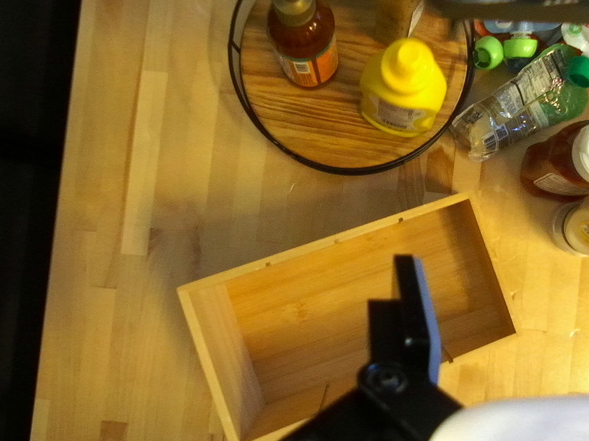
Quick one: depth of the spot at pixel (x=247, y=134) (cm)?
59.0 cm
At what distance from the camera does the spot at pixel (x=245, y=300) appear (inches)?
22.4 in
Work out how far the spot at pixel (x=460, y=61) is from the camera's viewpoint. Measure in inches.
21.3 in
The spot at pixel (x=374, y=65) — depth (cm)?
42.9 cm
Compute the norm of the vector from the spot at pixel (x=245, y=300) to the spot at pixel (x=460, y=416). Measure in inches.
19.6 in
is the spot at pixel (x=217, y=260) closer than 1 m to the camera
Yes
